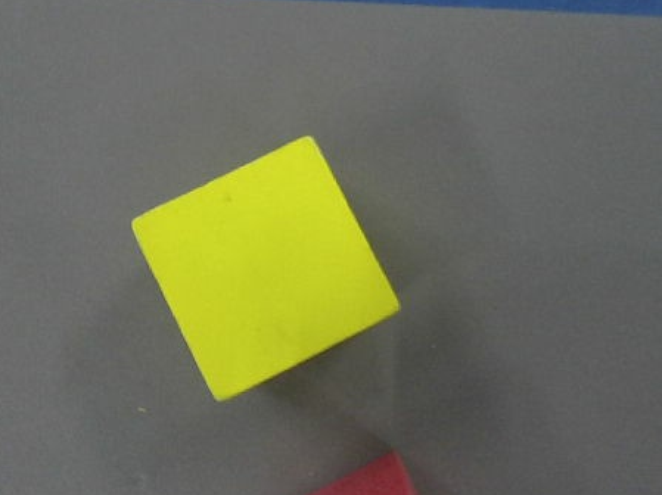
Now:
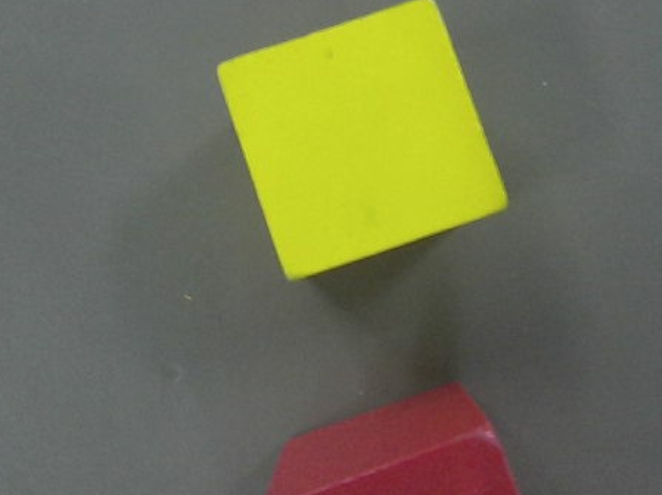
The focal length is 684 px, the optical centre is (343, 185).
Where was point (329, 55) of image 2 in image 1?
[228, 199]
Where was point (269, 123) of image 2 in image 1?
[183, 266]
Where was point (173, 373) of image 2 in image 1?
[137, 482]
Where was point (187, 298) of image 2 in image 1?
[142, 411]
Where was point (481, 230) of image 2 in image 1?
[398, 309]
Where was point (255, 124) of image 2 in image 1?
[171, 269]
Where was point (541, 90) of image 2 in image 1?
[434, 176]
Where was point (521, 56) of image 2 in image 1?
[412, 148]
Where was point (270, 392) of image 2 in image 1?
[228, 486]
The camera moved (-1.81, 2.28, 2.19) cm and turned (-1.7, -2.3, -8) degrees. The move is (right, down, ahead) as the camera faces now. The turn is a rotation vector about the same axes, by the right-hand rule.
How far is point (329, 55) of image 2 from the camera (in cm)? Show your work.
Match in image 1: (228, 199)
Lens distortion: small
Without the rotation = (228, 199) rotated by (1.7, 2.3, 8) degrees = (257, 165)
Disparity in y = 165 - 55 = 110 px
Pixels from centre = 165 - 185 = -20 px
Depth = (focal length * move down - pixels from centre * move ahead) / disparity = (684 * 2.28 - (-20) * 2.19) / 110 = (1559.52 - (-43.8)) / 110 = 1603.32 / 110 = 14.6 cm
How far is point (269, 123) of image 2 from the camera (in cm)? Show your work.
Match in image 1: (183, 266)
Lens distortion: small
Without the rotation = (183, 266) rotated by (1.7, 2.3, 8) degrees = (204, 224)
Disparity in y = 224 - 123 = 101 px
Pixels from centre = 224 - 185 = 39 px
Depth = (focal length * move down - pixels from centre * move ahead) / disparity = (684 * 2.28 - 39 * 2.19) / 101 = (1559.52 - 85.41) / 101 = 1474.11 / 101 = 14.6 cm
